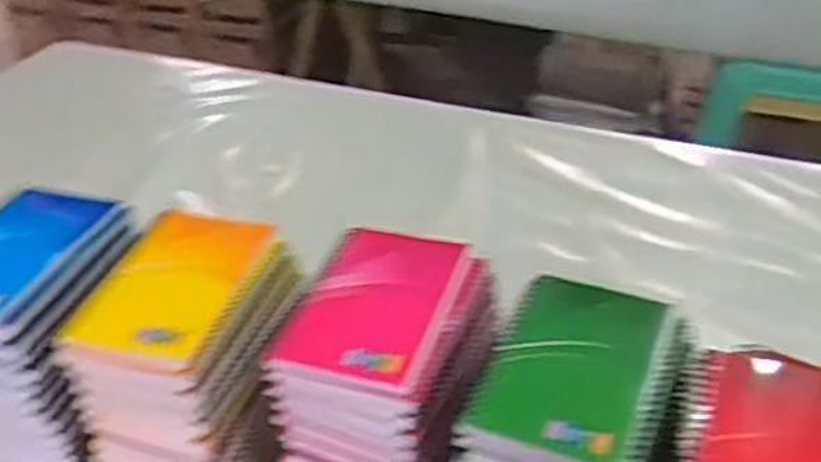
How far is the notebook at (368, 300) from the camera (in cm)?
48.7
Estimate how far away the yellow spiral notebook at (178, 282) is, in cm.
50.0
